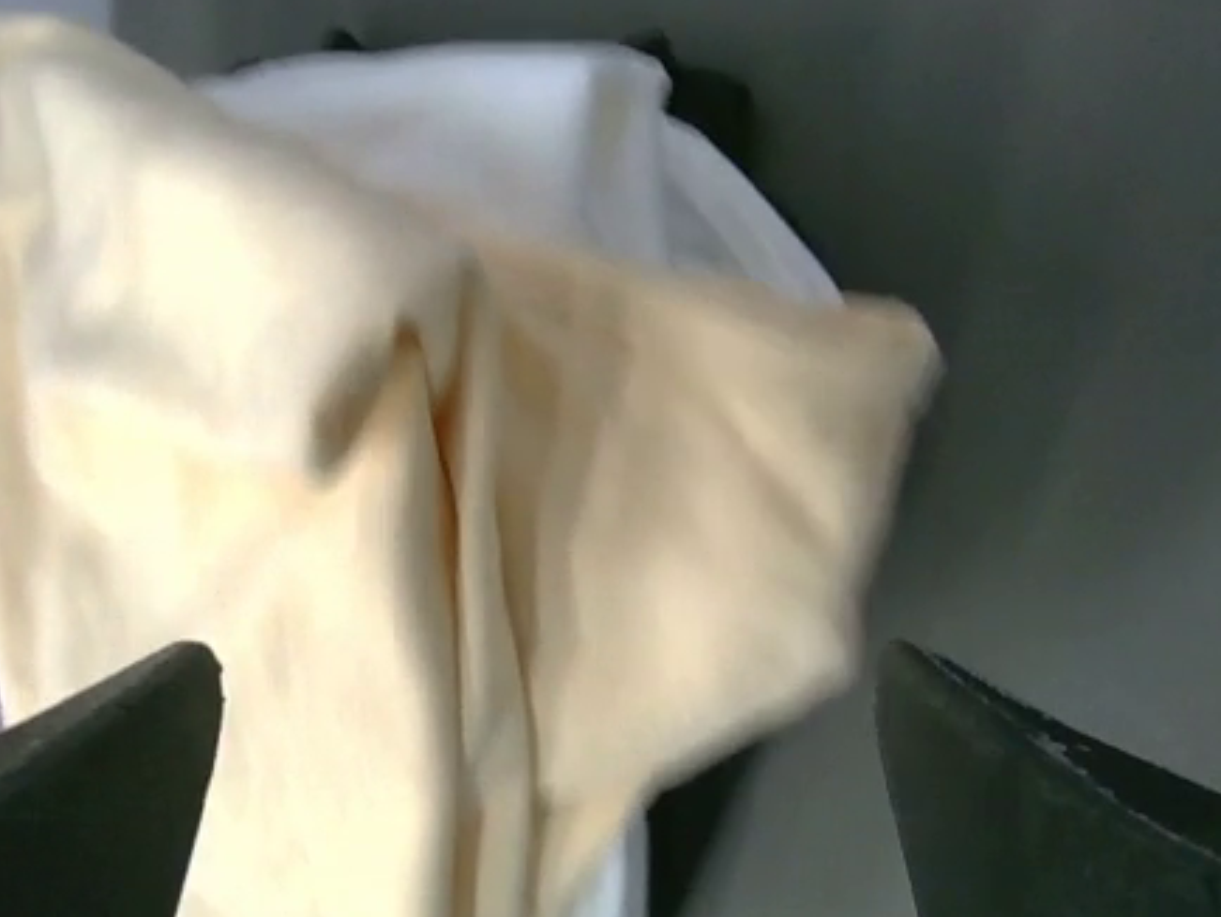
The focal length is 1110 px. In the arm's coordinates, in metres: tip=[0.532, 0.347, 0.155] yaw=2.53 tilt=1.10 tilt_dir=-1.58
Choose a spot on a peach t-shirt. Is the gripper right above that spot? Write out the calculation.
Peach t-shirt: at (378, 563)
Spot straight below the gripper: (806, 622)
Error right in the picture ~ -0.044 m
Error up in the picture ~ 0.011 m
Picture right, in the arm's axes = (cos(yaw), sin(yaw)) = (cos(2.53), sin(2.53)) = (-0.819, 0.574)
Picture up, in the arm's axes = (-sin(yaw), cos(yaw)) = (-0.574, -0.819)
Move = error right * picture right + error up * picture up = -0.044 * (-0.819, 0.574) + 0.011 * (-0.574, -0.819) = (0.030, -0.034) m
Goal = tip + move = (0.532, 0.347) + (0.030, -0.034) = (0.562, 0.313) m
Distance to move = sqrt(0.030**2 + (-0.034)**2) = 0.045 m
Lined up (within 0.02 m)? 0.045 >= 0.02, so no
